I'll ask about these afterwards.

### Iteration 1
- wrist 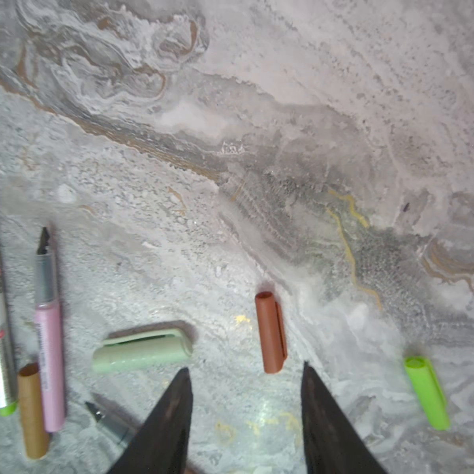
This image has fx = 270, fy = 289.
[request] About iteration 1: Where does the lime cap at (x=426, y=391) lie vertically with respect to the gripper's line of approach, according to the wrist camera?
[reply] down: 53 mm

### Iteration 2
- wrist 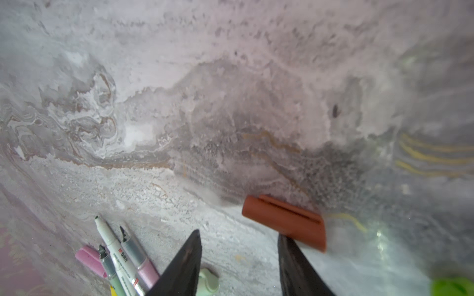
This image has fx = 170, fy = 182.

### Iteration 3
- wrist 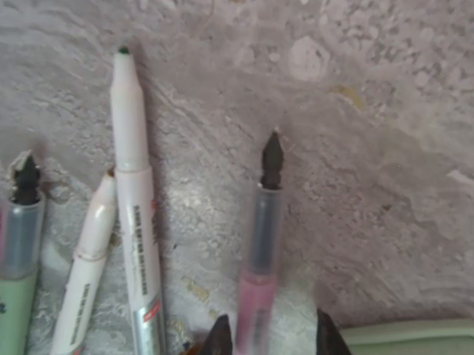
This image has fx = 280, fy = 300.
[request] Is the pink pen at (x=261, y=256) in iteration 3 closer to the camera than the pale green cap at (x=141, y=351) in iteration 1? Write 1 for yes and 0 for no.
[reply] 1
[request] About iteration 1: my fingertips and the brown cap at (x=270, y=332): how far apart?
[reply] about 53 mm

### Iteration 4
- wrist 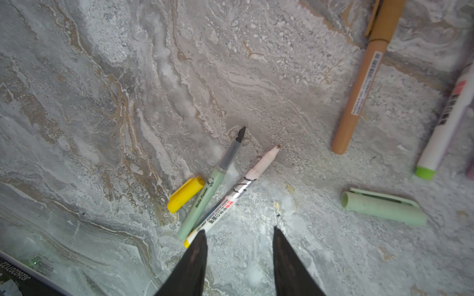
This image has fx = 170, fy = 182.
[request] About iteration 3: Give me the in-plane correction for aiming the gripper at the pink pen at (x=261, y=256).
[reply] left: 2 mm / up: 26 mm
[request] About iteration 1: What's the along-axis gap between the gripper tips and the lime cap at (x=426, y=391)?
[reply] about 31 mm
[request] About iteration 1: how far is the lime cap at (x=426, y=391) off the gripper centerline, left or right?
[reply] right: 102 mm
